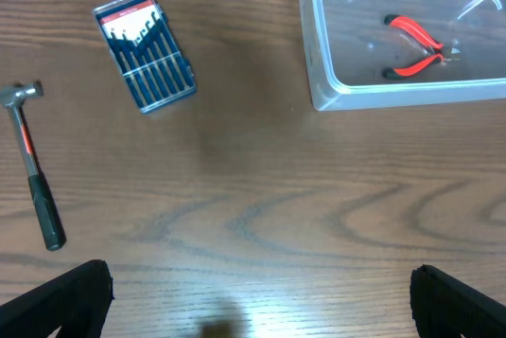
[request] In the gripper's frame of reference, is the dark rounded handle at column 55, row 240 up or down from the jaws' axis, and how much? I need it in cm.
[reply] 13.2 cm down
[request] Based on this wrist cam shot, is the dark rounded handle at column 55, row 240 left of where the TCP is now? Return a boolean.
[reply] true
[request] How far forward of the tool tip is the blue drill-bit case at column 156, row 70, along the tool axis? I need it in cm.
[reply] approximately 29.0 cm
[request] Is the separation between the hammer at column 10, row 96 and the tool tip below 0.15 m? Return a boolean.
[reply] false
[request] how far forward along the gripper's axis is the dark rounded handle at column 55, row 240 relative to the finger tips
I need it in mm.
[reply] approximately 182 mm
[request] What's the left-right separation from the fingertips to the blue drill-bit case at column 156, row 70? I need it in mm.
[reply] 120 mm left
